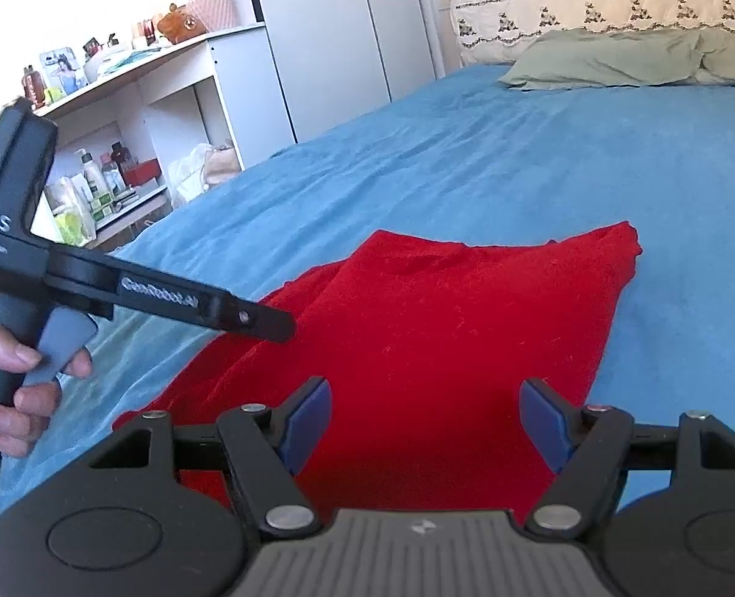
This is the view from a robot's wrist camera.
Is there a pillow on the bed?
Yes, at the far end.
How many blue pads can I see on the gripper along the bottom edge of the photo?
There are two blue pads.
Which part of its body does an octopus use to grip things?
An octopus grips things with the suckers on its arms.
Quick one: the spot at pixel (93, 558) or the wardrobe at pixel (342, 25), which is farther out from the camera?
The wardrobe at pixel (342, 25)
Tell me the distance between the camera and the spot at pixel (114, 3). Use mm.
Approximately 1100 mm
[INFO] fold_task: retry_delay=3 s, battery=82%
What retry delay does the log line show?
3 s
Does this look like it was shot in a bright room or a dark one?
A bright room
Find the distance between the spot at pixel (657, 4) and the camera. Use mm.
Approximately 935 mm
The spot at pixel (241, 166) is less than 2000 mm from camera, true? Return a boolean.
True
